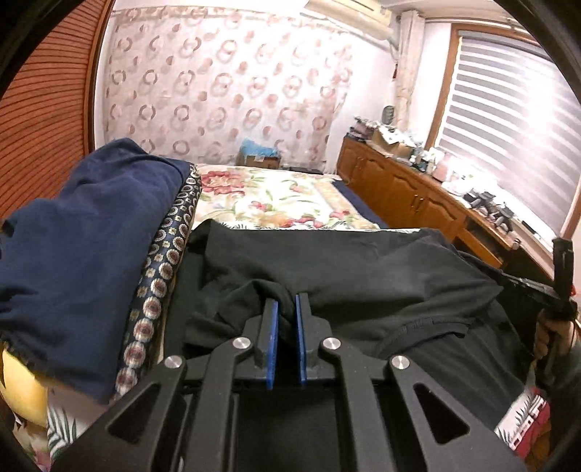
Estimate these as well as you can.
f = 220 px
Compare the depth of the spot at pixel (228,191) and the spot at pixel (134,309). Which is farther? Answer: The spot at pixel (228,191) is further away.
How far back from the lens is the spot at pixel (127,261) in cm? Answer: Around 12.4 centimeters.
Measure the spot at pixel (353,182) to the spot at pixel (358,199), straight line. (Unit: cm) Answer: The distance is about 82.9 centimeters.
